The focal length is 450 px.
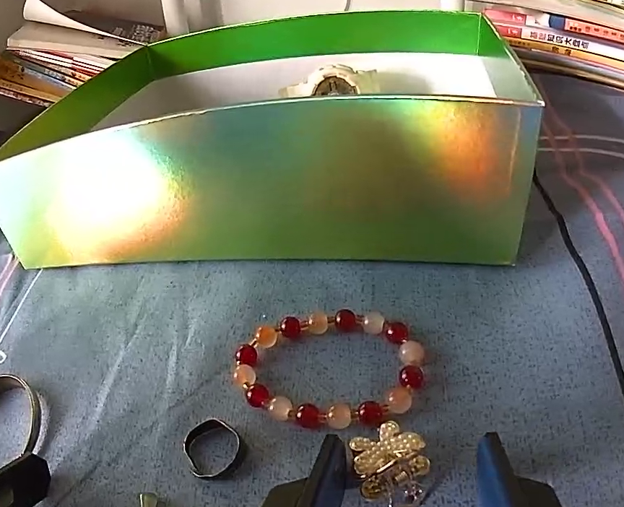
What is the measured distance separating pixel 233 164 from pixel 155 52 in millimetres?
253

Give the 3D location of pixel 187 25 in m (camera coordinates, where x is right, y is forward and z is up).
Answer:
(-0.180, 0.529, 0.308)

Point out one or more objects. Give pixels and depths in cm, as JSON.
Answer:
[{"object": "shiny green box", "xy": [274, 190], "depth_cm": 17.1}, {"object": "gold butterfly-shaped brooch", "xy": [391, 462], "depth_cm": 10.8}]

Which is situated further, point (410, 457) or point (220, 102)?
point (220, 102)

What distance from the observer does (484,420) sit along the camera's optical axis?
0.404 ft

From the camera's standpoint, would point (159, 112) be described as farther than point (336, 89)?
Yes

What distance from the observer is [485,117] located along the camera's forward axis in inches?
5.25

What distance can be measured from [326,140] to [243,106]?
1.24 inches

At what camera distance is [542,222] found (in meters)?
0.19

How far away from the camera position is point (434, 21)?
288mm

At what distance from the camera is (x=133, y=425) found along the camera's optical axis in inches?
5.71

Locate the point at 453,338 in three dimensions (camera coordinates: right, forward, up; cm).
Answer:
(5.0, 15.0, -3.0)

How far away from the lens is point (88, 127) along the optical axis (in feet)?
0.95

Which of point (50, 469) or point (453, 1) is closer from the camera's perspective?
point (50, 469)

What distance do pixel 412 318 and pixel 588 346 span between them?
67 millimetres

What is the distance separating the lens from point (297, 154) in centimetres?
15.8

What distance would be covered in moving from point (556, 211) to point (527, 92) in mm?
77

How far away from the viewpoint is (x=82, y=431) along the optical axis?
146 millimetres
